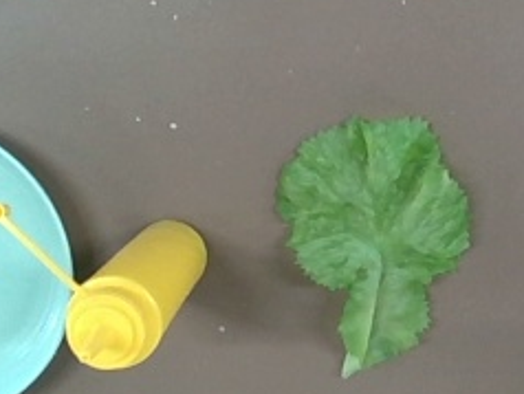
If a scanner read this picture from top to bottom, which of the bottle at <139, 293> or the leaf would get scanned first?
A: the leaf
B: the bottle
Answer: A: the leaf
To push the leaf toward the bottle at <139, 293>, which side of the leaf does my hand go on, left or right, from the camera's view?
A: left
B: right
Answer: B: right
Assuming the lens faces north, is the bottle at <139, 293> west or east of the leaf?
A: west
B: east
Answer: A: west
Cropping away the upper part of the picture bit by bit, which of the bottle at <139, 293> or the leaf is the last to remain?
A: the bottle
B: the leaf
Answer: A: the bottle
